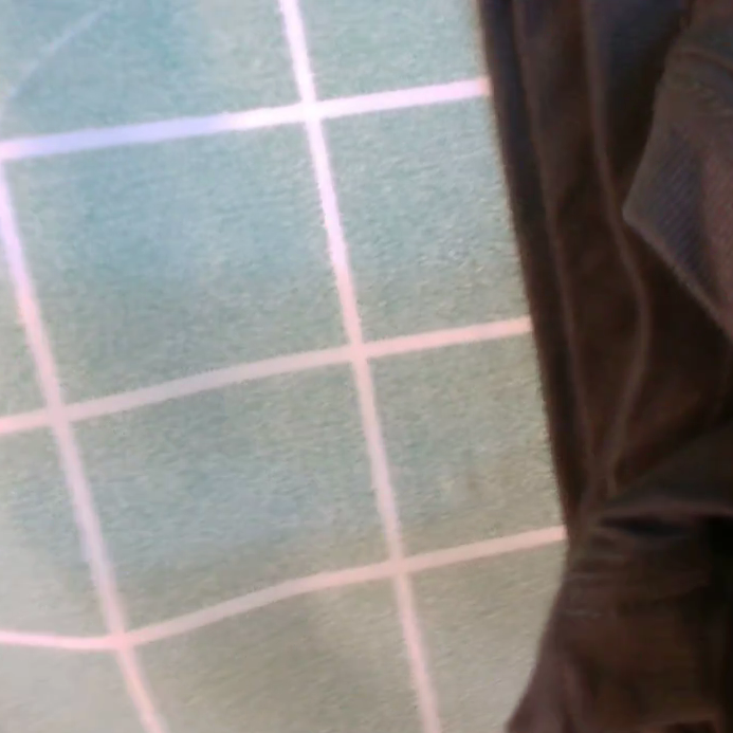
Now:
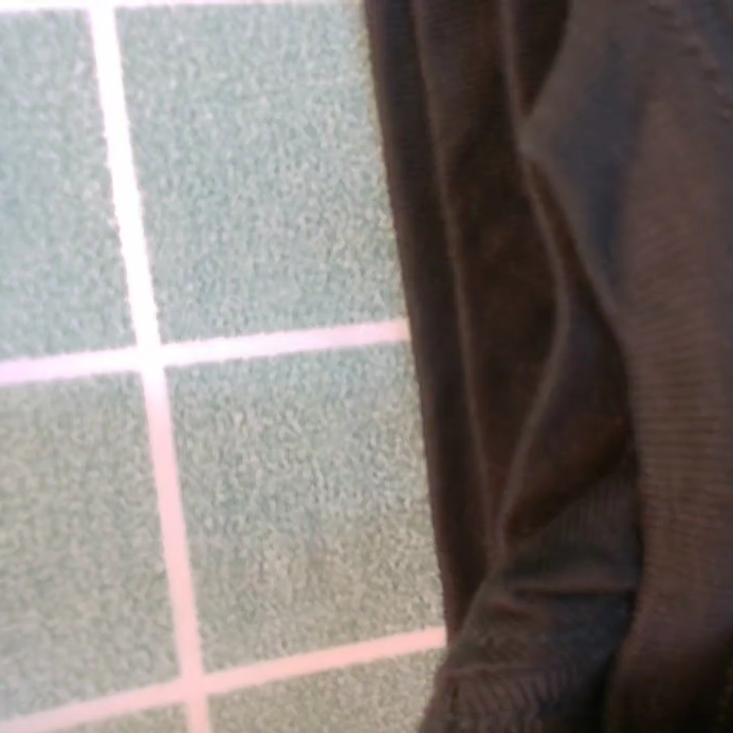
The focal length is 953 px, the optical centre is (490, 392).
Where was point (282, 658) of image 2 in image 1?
[453, 547]
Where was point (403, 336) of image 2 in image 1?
[526, 329]
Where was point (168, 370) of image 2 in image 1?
[369, 360]
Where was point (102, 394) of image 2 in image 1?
[329, 377]
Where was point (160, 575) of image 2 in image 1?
[372, 492]
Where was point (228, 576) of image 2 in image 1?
[416, 494]
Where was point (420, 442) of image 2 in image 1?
[541, 402]
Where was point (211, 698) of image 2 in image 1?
[409, 574]
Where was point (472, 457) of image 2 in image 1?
[577, 411]
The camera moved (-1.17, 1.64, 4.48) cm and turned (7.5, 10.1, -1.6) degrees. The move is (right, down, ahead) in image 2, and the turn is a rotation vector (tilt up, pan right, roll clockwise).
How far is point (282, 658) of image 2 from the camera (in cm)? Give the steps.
Same point in image 1: (453, 547)
Lens distortion: small
With the camera's turn undone = (453, 547) rotated by (-7.5, -10.1, 1.6) degrees = (271, 681)
Parallax in y = 681 - 658 = 23 px
Pixels from centre = 681 - 392 = 289 px
Depth = (focal length * move down - pixels from centre * move ahead) / parallax = (953 * 1.64 - 289 * 4.48) / 23 = (1562.92 - 1294.72) / 23 = 268.2 / 23 = 11.7 cm
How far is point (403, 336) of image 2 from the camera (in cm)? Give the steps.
Same point in image 1: (526, 329)
Lens distortion: small
With the camera's turn undone = (526, 329) rotated by (-7.5, -10.1, 1.6) degrees = (357, 453)
Parallax in y = 453 - 336 = 117 px
Pixels from centre = 453 - 392 = 61 px
Depth = (focal length * move down - pixels from centre * move ahead) / parallax = (953 * 1.64 - 61 * 4.48) / 117 = (1562.92 - 273.28) / 117 = 1289.64 / 117 = 11.0 cm
